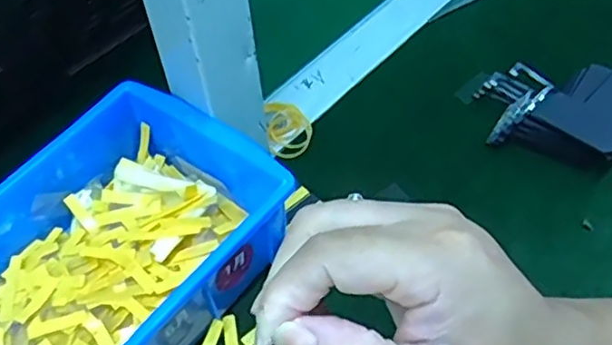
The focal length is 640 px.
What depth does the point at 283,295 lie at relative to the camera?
19.2cm

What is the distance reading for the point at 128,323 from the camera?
1.103ft

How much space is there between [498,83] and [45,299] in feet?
1.064

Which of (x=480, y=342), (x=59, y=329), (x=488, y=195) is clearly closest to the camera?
(x=480, y=342)

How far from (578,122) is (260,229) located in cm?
21.8

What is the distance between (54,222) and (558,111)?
0.327 meters

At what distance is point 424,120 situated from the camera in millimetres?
463

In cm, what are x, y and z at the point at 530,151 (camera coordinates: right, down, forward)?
(15.1, -1.4, 42.8)

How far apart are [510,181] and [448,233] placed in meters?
0.248

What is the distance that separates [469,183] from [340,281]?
0.260m

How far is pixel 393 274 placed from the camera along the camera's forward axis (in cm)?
18.3

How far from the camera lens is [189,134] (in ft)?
1.246

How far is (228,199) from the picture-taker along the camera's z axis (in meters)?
0.402

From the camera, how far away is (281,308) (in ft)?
0.630

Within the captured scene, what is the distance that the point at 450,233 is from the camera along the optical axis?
0.189m

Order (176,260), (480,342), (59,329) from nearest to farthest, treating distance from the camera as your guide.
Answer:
(480,342) → (59,329) → (176,260)

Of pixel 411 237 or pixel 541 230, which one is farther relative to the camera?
pixel 541 230

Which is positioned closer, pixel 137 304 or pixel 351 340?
pixel 351 340

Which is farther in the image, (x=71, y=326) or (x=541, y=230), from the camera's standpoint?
(x=541, y=230)

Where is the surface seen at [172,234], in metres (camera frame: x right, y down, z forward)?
(-0.076, 0.036, 0.360)

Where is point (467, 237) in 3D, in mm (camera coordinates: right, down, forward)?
(48, 20, 189)

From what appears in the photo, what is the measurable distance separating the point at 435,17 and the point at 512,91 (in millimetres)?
114

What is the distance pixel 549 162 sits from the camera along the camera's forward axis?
0.420m
